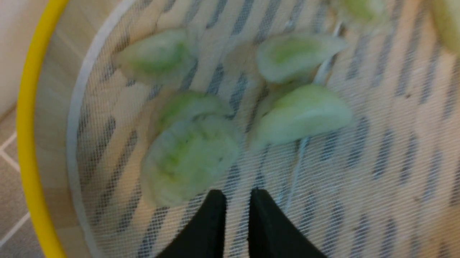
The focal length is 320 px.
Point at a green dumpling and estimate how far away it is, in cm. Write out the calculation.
Location: (190, 158)
Edge pixels: (146, 200), (226, 119)
Span in pixels = sqrt((226 - 146)^2 + (200 - 119)^2) = 114 px
Physical span ≈ 5.7 cm
Depth = focal length * physical span / span in pixels = 320 * 5.7 / 114 = 16.0 cm
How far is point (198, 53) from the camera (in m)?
0.18
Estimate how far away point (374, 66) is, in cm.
18.8
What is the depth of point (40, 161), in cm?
13.3
